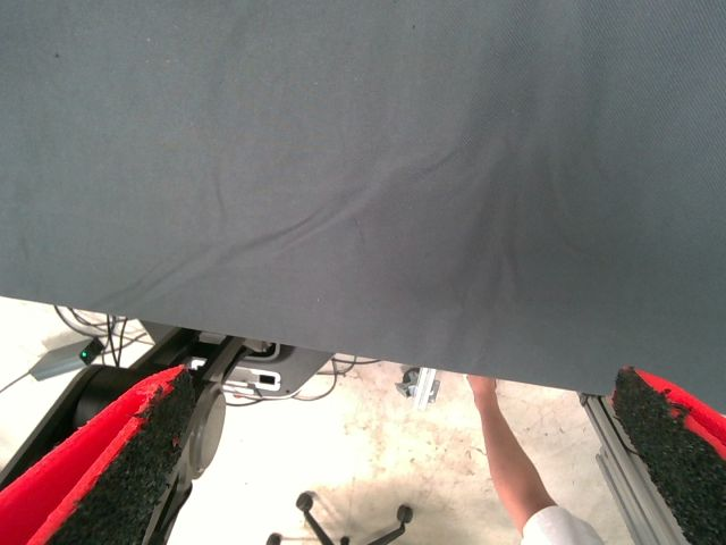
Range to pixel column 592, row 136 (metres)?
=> 0.214 metres
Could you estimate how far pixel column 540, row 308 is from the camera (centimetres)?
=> 26.4 centimetres
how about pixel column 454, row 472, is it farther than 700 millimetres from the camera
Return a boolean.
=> True
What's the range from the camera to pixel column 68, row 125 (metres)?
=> 0.220 metres
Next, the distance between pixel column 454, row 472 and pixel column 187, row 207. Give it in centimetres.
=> 177.0 centimetres
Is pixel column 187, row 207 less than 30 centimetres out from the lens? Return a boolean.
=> True
